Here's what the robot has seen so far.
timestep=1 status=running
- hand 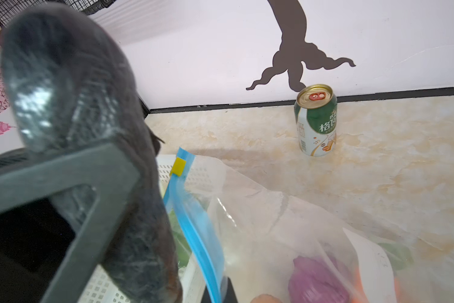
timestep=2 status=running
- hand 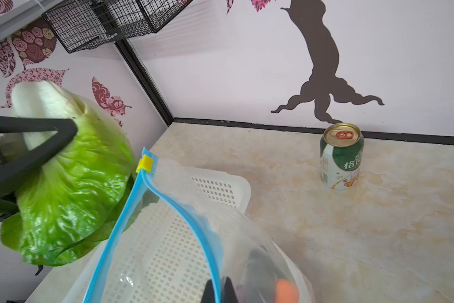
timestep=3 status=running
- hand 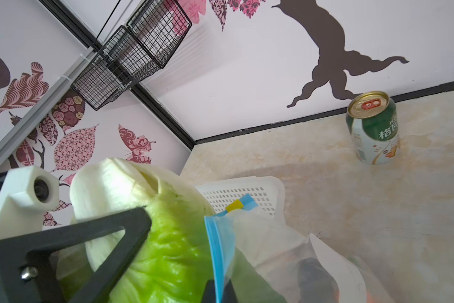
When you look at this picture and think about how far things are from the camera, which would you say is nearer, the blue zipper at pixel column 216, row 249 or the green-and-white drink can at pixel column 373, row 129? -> The blue zipper.
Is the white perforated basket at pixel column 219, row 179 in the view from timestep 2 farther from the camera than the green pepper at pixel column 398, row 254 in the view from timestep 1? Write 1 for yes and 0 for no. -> 1
